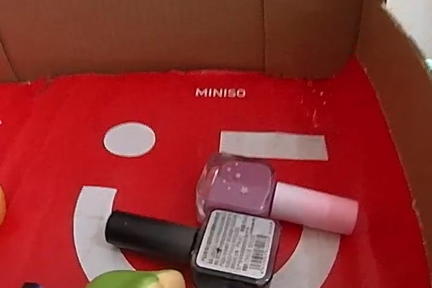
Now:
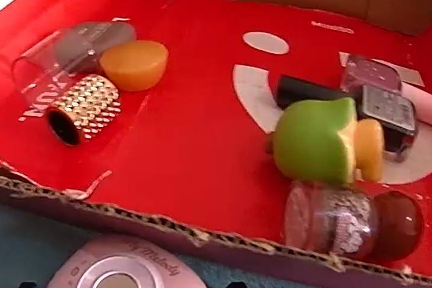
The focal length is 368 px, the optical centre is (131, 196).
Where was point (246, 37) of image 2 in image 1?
[108, 136]
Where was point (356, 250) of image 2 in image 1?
out of view
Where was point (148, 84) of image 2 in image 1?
out of view
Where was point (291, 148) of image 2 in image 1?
out of view
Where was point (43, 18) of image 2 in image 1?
out of view
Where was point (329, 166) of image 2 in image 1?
out of view
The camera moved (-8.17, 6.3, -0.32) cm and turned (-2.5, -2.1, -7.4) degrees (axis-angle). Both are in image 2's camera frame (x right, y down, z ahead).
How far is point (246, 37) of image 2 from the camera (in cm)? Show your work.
Same point in image 1: (108, 136)
Lens distortion: too large to triangulate
Estimated depth ≈ 23.3 cm
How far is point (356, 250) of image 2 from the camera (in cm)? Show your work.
Same point in image 1: out of view, so can't triangulate
Estimated depth ≈ 10.4 cm
